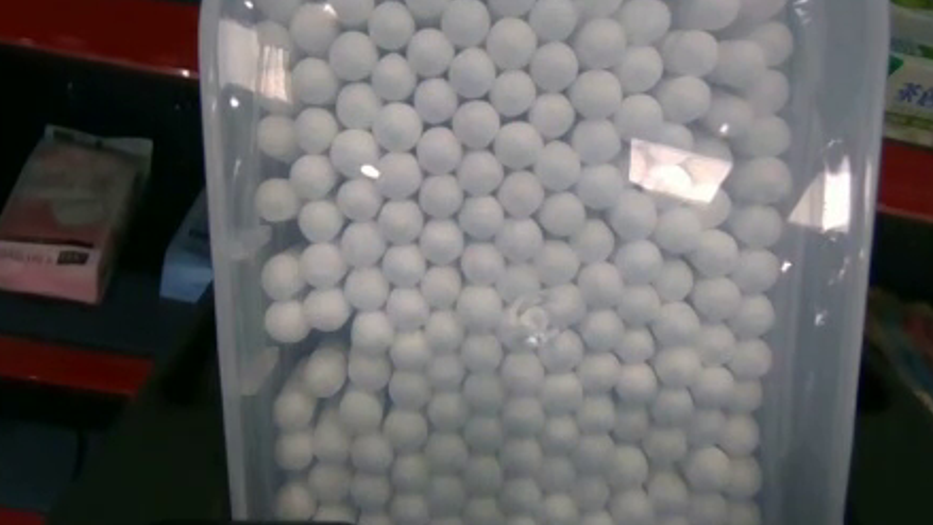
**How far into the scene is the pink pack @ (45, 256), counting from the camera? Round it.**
26 in.

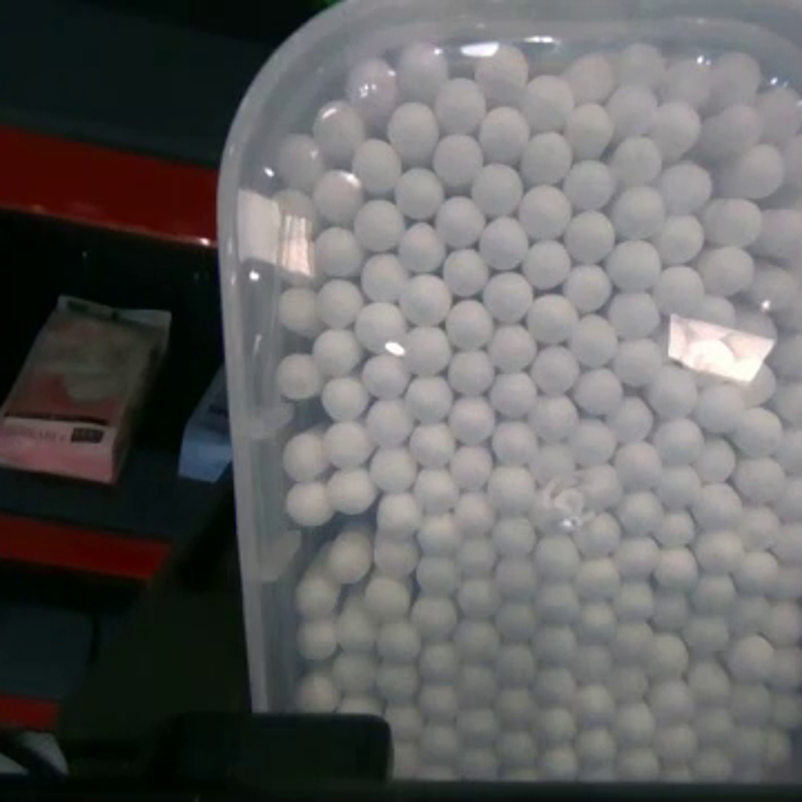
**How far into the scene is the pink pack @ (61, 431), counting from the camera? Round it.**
27 in.

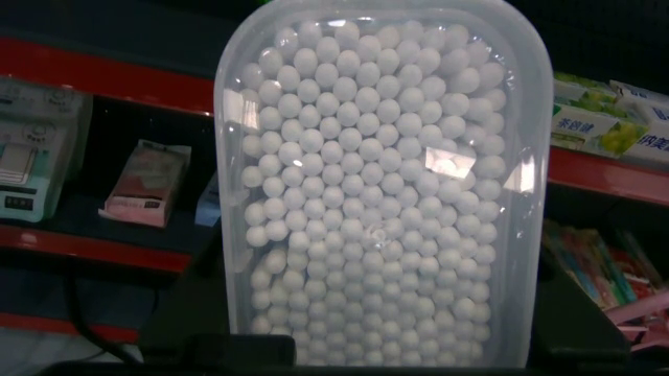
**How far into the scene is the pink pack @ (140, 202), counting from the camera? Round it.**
27 in.

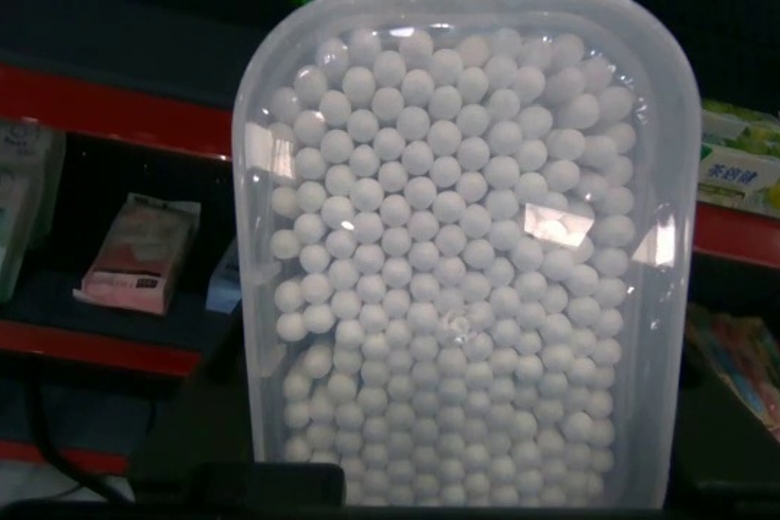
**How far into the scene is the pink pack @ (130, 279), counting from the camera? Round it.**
27 in.

